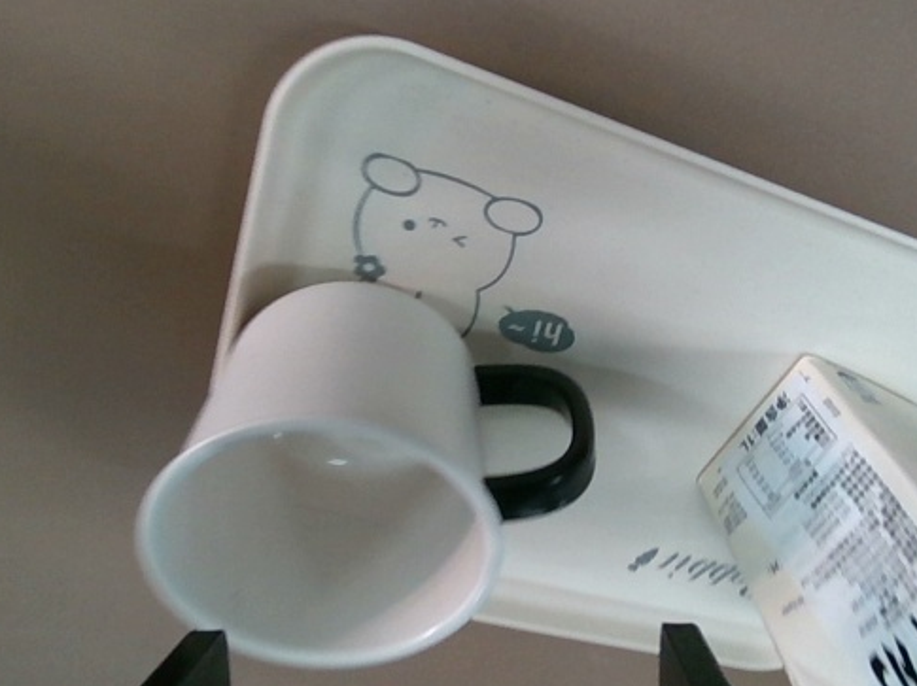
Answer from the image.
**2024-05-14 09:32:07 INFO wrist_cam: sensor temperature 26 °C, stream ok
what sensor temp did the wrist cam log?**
26 °C

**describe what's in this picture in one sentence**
A white mug with a black handle sits on a pale tray with a cartoon animal printed on it, next to a carton covered in small printed text, with dark gripper tips at the bottom edge.

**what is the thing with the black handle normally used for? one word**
Drinking

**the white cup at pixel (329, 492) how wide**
approximately 9.1 cm

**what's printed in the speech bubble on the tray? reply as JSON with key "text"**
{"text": "hi~"}

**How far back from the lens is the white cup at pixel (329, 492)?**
approximately 27.7 cm

